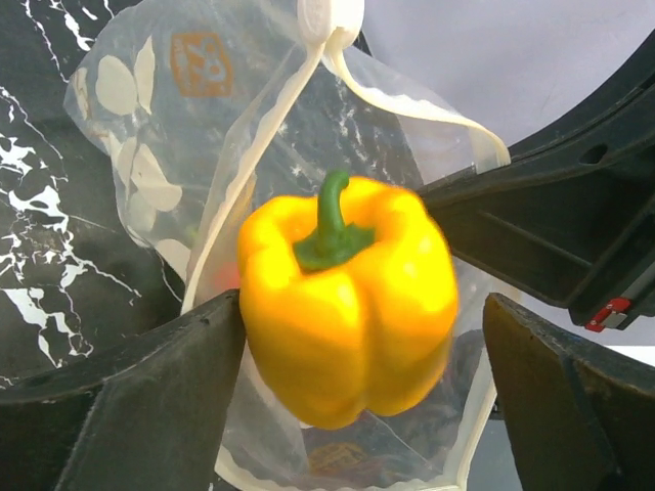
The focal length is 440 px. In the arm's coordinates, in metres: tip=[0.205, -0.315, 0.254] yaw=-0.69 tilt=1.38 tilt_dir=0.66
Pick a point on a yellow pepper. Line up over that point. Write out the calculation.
Yellow pepper: pixel (350, 281)
Spot straight below the gripper: (363, 302)
Error right in the image ≈ -0.020 m
Error up in the image ≈ -0.001 m
Image right, in the arm's axes = (cos(yaw), sin(yaw)) = (cos(-0.69), sin(-0.69)) = (0.771, -0.637)
Image up, in the arm's axes = (-sin(yaw), cos(yaw)) = (0.637, 0.771)
Move = error right · image right + error up · image up = -0.020 · (0.771, -0.637) + (-0.001) · (0.637, 0.771) = (-0.016, 0.012) m
Target = tip + move = (0.205, -0.315) + (-0.016, 0.012) = (0.189, -0.303) m
Length of the move = √((-0.016)² + 0.012²) = 0.02000 m
Already lined up (within 0.02 m)? 0.02000 ≥ 0.02, so no
